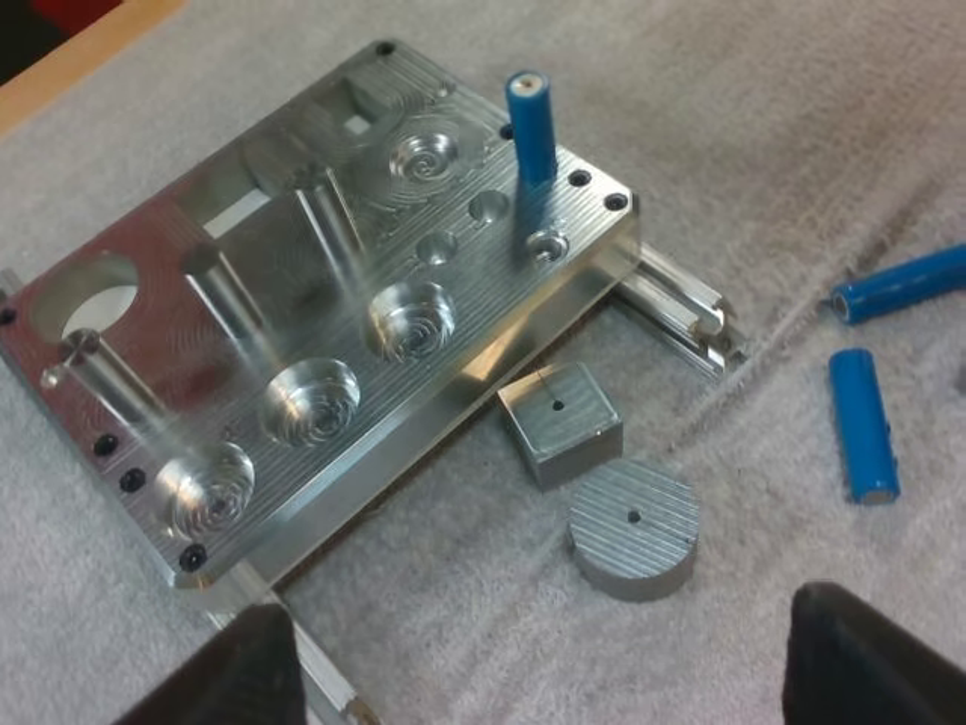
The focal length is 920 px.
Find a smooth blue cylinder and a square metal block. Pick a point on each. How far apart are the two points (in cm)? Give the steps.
Smooth blue cylinder: at (861, 411), depth ≈ 37.7 cm
Square metal block: at (568, 426), depth ≈ 37.6 cm
Gap in the image plane ≈ 11.9 cm
Depth gap = 37.7 − 37.6 = 0.1 cm
Total distance = √(gap in the image plane² + depth gap²) = √(11.9² + 0.1²) = 11.9 cm
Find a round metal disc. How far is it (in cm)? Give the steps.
Pixel: (631, 514)
Opposite edges: (620, 597), (646, 465)
Size in the image = √((646 − 620)² + (597 − 465)²) = 135 px
Physical size ≈ 5.2 cm
Depth = focal length × physical size / size in the image = 920 × 5.2 / 135 = 35.4 cm
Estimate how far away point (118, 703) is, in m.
0.374
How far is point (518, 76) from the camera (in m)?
0.381
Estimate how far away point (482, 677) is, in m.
0.357
